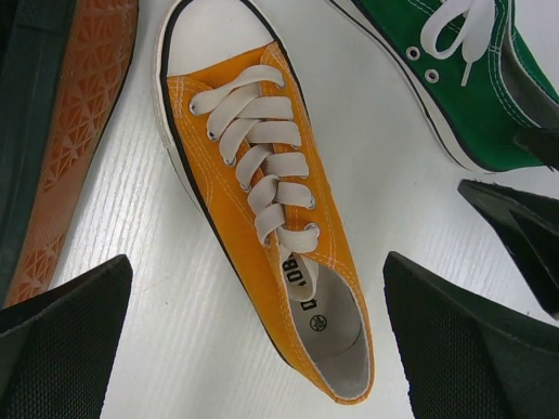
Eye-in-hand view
Which side, right or left, should the arm veer to deliberately nudge the dark shoe at [15, 82]? left
Which side of the dark shoe at [15, 82] needs a block so the orange shoe at [234, 126] can't slide sideways into it, right or left, from the camera's view? right
